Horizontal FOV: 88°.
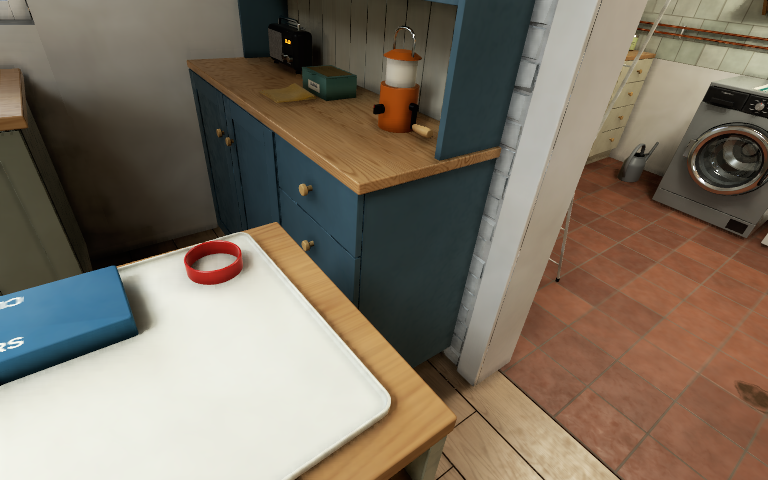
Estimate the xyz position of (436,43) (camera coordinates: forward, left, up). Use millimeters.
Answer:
(1173, -154, 575)

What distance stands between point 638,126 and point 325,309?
3.78m

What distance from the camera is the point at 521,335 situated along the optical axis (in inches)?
69.15

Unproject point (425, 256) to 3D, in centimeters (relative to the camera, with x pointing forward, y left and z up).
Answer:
(116.0, -12.0, -4.8)

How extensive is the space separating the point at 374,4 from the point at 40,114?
53.85 inches

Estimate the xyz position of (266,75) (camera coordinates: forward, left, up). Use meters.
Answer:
(1.575, 0.461, 0.646)

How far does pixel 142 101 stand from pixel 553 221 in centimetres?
175.0

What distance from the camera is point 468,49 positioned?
86.7cm

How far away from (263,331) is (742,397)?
6.359ft

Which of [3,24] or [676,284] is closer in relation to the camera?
[3,24]

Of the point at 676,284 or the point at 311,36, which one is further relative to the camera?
the point at 676,284

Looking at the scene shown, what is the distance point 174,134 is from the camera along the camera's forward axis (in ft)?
6.23

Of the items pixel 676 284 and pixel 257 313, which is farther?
pixel 676 284

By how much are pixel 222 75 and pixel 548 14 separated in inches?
45.99

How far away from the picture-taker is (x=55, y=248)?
129.6 centimetres

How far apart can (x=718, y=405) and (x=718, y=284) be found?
3.043 ft

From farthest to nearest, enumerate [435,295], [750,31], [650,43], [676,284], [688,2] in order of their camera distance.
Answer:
1. [650,43]
2. [688,2]
3. [750,31]
4. [676,284]
5. [435,295]

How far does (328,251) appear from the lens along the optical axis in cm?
109.8

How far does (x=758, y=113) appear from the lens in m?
2.37

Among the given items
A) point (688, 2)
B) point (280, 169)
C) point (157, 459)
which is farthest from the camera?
point (688, 2)

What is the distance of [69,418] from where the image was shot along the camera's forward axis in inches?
16.71

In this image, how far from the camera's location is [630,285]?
6.929ft

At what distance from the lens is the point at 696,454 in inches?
53.61
